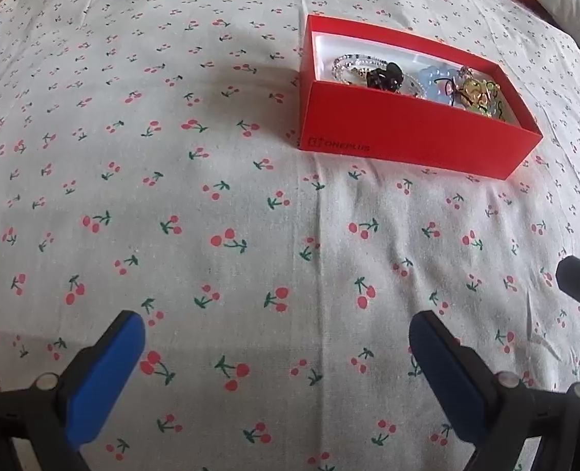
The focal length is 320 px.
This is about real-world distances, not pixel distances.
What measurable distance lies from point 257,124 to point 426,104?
0.11 m

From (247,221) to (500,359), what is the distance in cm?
16.9

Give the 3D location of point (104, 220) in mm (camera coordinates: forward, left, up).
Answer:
(160, 107, 8)

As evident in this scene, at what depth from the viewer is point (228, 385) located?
130 millimetres

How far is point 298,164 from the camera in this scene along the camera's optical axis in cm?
19.1

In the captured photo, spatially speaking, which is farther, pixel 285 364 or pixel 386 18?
pixel 386 18

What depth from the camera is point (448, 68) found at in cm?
21.5

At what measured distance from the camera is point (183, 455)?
11.1 cm

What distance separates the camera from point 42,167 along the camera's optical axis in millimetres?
173

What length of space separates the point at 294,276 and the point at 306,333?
30 mm

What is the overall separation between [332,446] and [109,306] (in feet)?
0.42

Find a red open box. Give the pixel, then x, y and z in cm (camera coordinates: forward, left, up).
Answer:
(412,144), at (19.2, -8.1, 5.9)

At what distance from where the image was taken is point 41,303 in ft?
0.44

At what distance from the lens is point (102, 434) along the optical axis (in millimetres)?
108

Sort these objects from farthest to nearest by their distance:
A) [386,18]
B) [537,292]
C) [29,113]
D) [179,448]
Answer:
1. [386,18]
2. [29,113]
3. [537,292]
4. [179,448]

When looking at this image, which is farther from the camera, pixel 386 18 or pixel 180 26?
pixel 386 18

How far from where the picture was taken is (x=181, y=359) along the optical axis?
133 mm

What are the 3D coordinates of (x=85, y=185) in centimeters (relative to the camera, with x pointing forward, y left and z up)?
(16.8, 12.9, 3.1)
